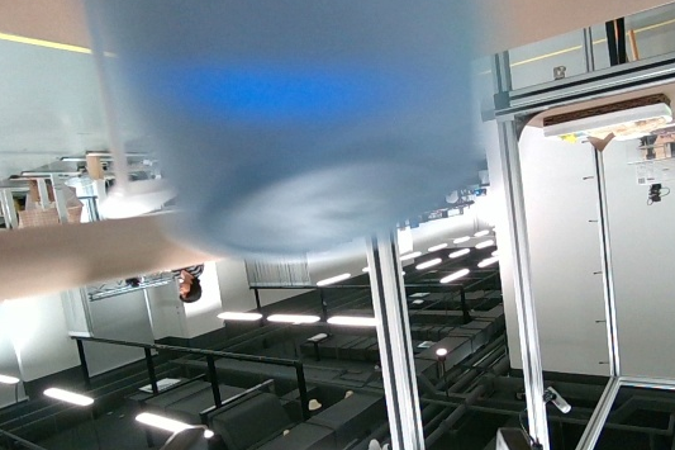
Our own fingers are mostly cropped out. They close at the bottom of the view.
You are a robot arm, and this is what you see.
Give the lateral move that would center the gripper on the cup at (294, 95).
1.5 cm to the left
